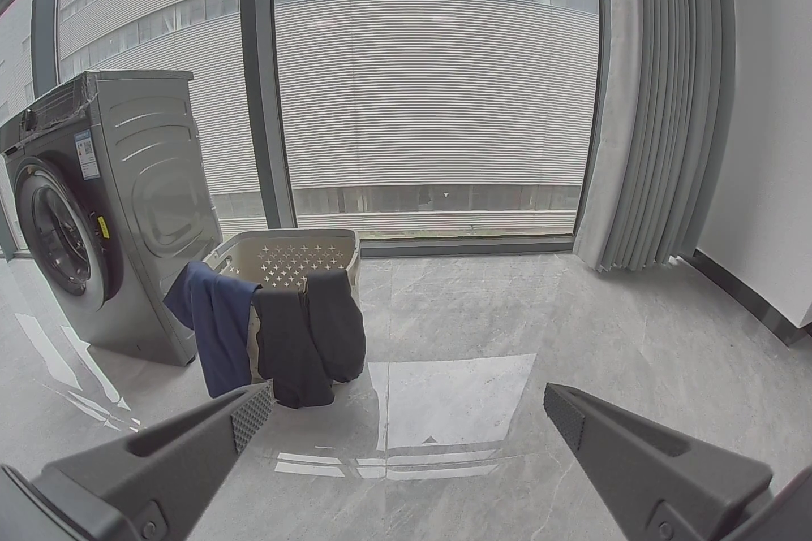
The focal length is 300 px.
1. Find the true width of the black garment at (337,328). (Unit: centimetres) Answer in a sentence.
Measured across, the black garment at (337,328) comes to 11.1 centimeters.
2. How much distance lies between the basket at (276,259) and the blue garment at (209,301), point to point? (Unit: centimetres) Answer in a sentence.
Measured point to point, the basket at (276,259) and the blue garment at (209,301) are 28.4 centimeters apart.
3. depth check: the blue garment at (209,301) vs the basket, which is farther
Answer in a sentence.
When the blue garment at (209,301) and the basket are compared by camera distance, the farther is the basket.
